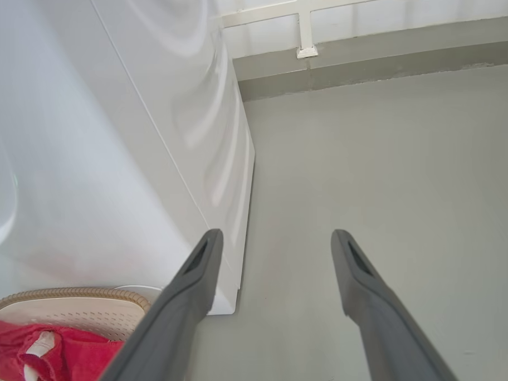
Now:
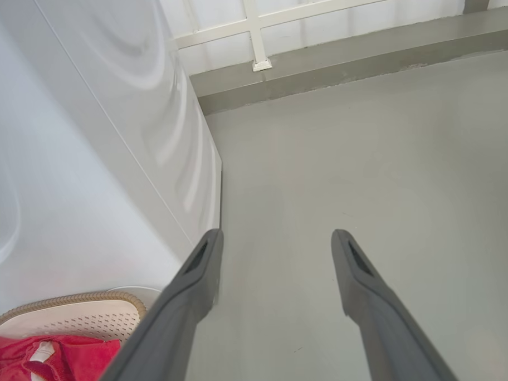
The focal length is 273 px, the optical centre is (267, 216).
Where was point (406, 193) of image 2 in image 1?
[466, 209]
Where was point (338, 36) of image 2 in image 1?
[392, 27]
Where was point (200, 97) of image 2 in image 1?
[240, 81]
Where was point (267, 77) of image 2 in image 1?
[312, 65]
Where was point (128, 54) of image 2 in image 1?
[165, 11]
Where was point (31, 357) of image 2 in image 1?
[28, 348]
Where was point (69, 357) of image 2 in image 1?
[69, 354]
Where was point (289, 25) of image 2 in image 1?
[340, 11]
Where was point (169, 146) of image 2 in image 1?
[201, 128]
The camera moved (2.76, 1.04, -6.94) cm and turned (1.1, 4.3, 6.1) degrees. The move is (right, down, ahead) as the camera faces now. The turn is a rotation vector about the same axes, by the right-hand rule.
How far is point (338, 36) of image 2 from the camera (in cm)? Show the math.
Match in image 1: (392, 27)
Lens distortion: small
Without the rotation = (392, 27) rotated by (-1.1, -4.3, -6.1) degrees = (347, 29)
Parallax in x = 347 − 338 = 9 px, too small to triangulate
Depth by eye ≈ 120.8 cm
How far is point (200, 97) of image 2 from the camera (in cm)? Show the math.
Match in image 1: (240, 81)
Lens distortion: small
Without the rotation = (240, 81) rotated by (-1.1, -4.3, -6.1) degrees = (205, 91)
Parallax in y = 91 − 97 = -6 px, too small to triangulate
Depth by eye ≈ 104.3 cm
